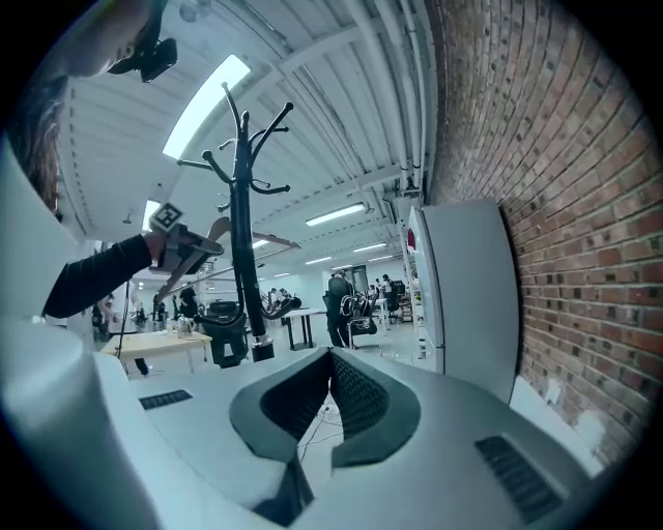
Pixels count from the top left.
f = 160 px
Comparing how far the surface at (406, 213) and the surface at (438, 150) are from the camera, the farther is the surface at (406, 213).
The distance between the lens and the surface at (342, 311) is 229 centimeters.
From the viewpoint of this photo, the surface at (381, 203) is 344 centimeters away.
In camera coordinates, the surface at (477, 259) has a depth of 69 centimeters.
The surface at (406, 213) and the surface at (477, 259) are 296 centimeters apart.
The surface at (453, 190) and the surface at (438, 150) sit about 53 centimeters from each other.
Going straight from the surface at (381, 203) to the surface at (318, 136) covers 227 centimeters.
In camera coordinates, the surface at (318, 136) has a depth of 160 centimeters.
